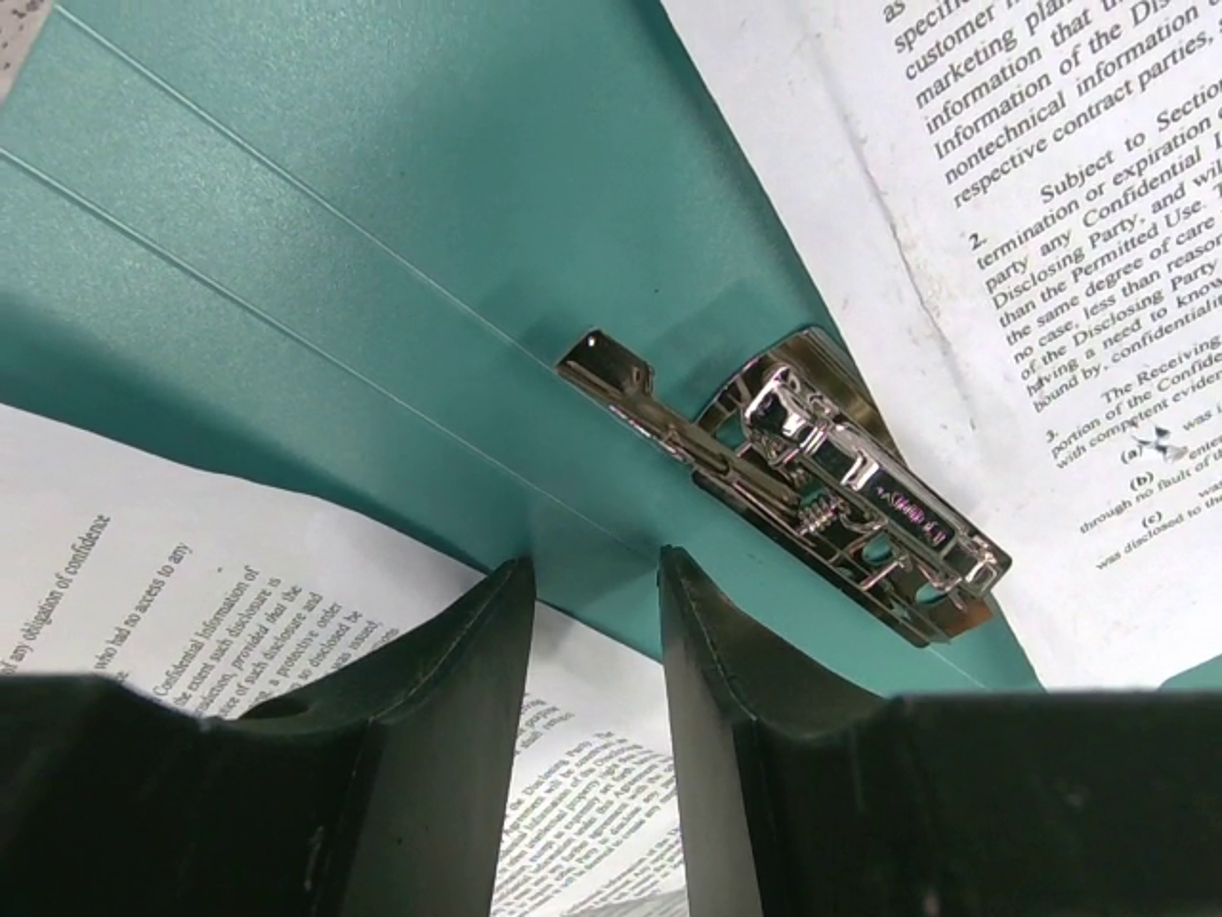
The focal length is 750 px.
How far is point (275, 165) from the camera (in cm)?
10.4
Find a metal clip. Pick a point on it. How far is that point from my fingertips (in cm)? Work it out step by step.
Where the fingertips would meet: pixel (583, 562), depth: about 14.9 cm
Metal clip: pixel (791, 444), depth: about 12.6 cm
Ahead = object depth - fingertip depth = 12.6 - 14.9 = -2.3 cm
Right of the fingertips: about 3.6 cm
Down from the fingertips: about -2.3 cm
Straight-line distance = sqrt(ahead^2 + right^2 + down^2) = sqrt((-2.3)^2 + 3.6^2 + (-2.3)^2) = 4.9 cm
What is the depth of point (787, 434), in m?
0.125
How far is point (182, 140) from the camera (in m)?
0.100
